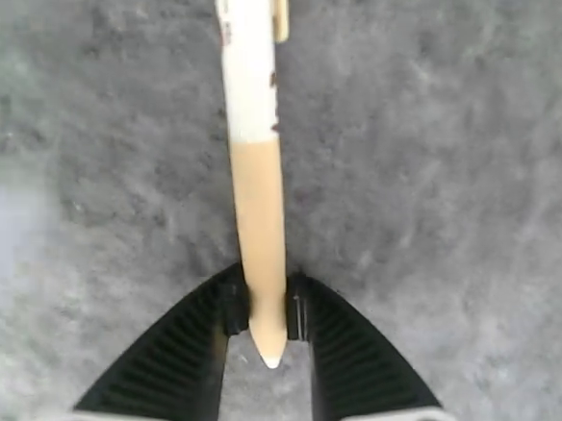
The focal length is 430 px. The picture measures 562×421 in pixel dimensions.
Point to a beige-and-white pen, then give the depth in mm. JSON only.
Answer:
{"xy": [253, 157], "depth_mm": 100}

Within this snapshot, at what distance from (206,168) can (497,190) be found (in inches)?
2.86

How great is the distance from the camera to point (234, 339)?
0.426 ft

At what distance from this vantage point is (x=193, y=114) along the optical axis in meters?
0.103

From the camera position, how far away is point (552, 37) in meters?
0.092

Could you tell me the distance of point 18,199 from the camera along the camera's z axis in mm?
114

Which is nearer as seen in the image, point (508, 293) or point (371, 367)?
point (371, 367)

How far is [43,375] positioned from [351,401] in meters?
0.103

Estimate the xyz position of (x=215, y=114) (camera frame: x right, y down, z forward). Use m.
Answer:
(-0.015, -0.023, 0.103)

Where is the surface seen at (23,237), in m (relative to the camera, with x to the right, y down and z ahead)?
(-0.068, 0.007, 0.118)

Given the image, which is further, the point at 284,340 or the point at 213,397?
the point at 284,340

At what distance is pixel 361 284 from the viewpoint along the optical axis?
12.1cm

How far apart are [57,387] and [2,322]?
1.07 inches

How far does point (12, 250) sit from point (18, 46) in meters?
0.053

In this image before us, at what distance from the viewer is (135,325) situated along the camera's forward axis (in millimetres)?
128

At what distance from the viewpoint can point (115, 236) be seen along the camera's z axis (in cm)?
11.7

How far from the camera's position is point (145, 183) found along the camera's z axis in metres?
0.111
